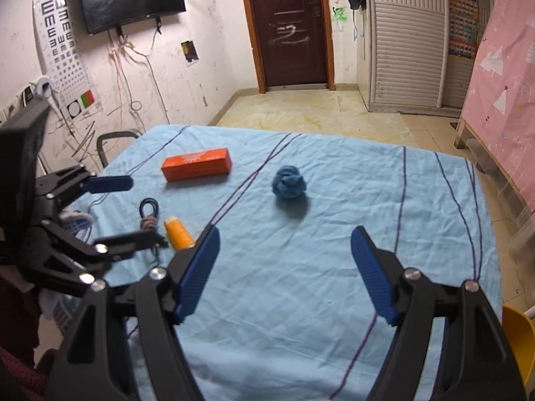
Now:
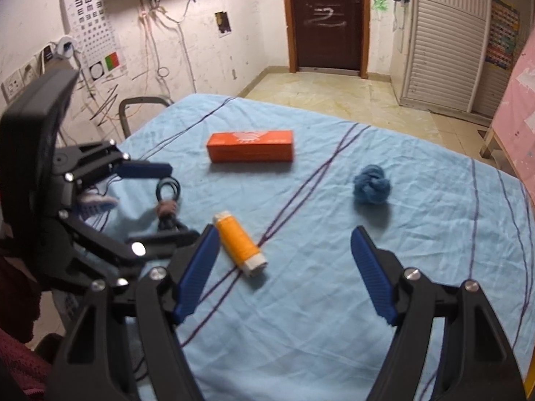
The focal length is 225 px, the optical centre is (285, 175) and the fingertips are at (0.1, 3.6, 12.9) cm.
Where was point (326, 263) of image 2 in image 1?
[248, 250]
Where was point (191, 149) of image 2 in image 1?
[153, 173]
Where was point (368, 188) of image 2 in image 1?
[281, 185]
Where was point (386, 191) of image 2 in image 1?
[299, 186]
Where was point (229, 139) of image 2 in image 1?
[178, 161]
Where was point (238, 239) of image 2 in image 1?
[179, 235]
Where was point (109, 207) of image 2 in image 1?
[85, 222]
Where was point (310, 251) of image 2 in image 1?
[236, 241]
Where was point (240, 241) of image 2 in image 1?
[180, 236]
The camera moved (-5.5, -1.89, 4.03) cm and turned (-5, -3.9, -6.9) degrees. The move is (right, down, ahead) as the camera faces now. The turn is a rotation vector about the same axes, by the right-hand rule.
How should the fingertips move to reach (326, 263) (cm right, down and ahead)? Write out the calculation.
In image 1: (248, 250)
Lens distortion: too large to triangulate
Depth ~ 15.0 cm
Right of the camera ~ 3.0 cm
Down from the camera ~ 6.3 cm
Offset = (right, down, depth) - fingertips = (3.0, 6.3, 15.0) - (0.1, 3.6, 12.9) = (2.9, 2.7, 2.1) cm
Between the fingers? no
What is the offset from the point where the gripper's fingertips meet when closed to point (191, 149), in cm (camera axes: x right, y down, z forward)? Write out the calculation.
In image 1: (153, 173)
Lens distortion: too large to triangulate
Depth ~ 25.9 cm
Right of the camera ~ -11.6 cm
Down from the camera ~ -3.2 cm
Offset = (right, down, depth) - fingertips = (-11.6, -3.2, 25.9) - (0.1, 3.6, 12.9) = (-11.7, -6.8, 13.0) cm
Between the fingers? no
